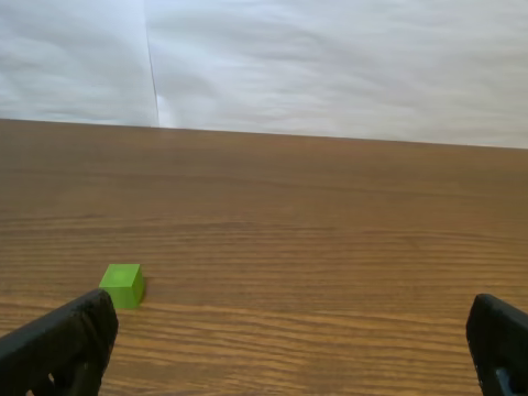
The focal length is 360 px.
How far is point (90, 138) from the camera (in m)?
0.58
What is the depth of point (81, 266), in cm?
34.3
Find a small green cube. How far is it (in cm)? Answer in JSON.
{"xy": [121, 282], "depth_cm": 29.1}
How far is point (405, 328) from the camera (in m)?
0.30
